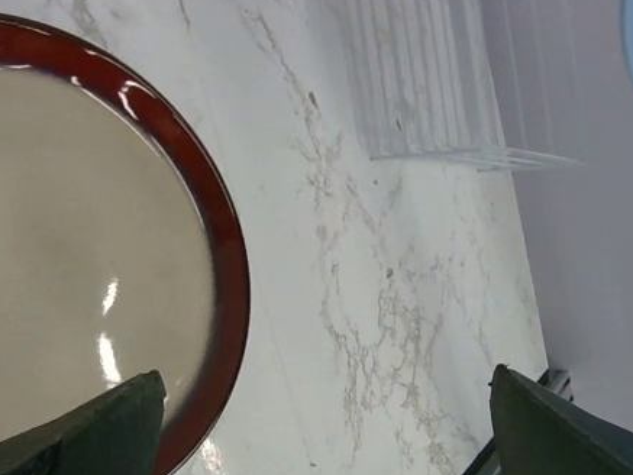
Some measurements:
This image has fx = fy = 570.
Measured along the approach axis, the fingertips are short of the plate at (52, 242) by 10.0 centimetres.
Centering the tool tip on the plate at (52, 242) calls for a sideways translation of 11.9 centimetres left.
